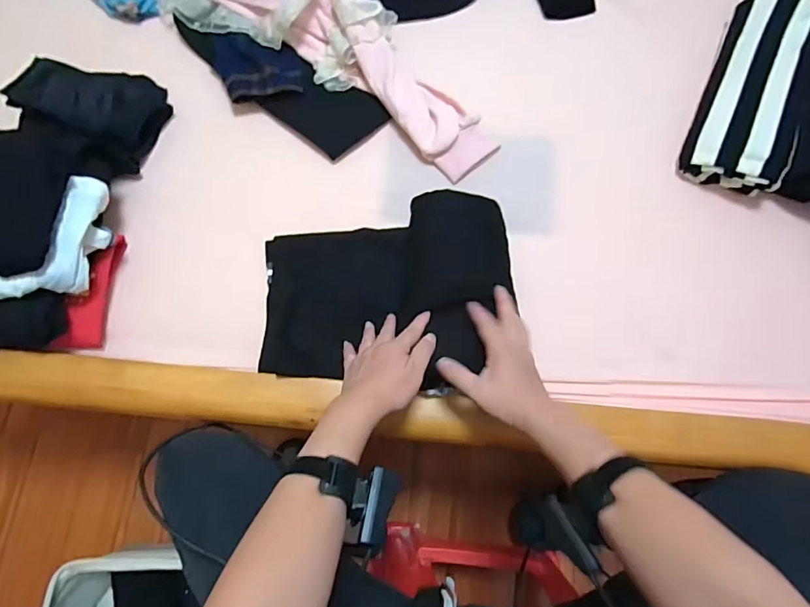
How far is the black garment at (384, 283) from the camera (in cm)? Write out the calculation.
Edge pixels: (267, 289), (513, 289)
Actual size ≈ 32.9 cm
Size in pixels = 513 - 267 = 246 px
Focal length ≈ 480 px
Depth = focal length · actual size / size in pixels = 480 · 32.9 / 246 = 64.2 cm
